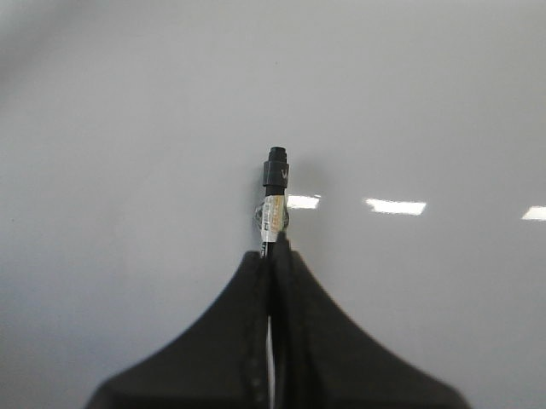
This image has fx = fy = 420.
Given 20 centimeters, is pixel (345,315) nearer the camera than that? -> yes
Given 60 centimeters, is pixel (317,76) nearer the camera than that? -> yes
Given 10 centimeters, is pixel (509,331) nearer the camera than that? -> no
